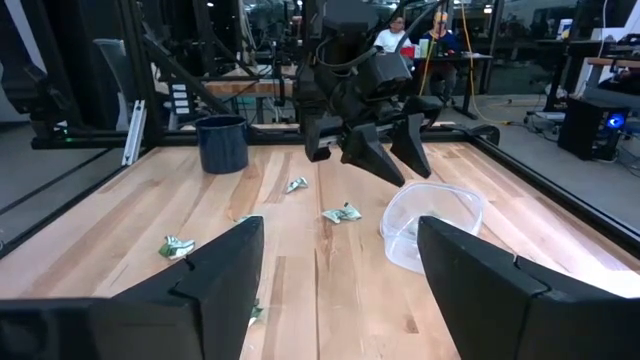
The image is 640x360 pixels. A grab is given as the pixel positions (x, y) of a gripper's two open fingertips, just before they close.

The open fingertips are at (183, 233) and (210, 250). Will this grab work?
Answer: No

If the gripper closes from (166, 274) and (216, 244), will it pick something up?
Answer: No

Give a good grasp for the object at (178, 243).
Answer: [[162, 265], [189, 236]]

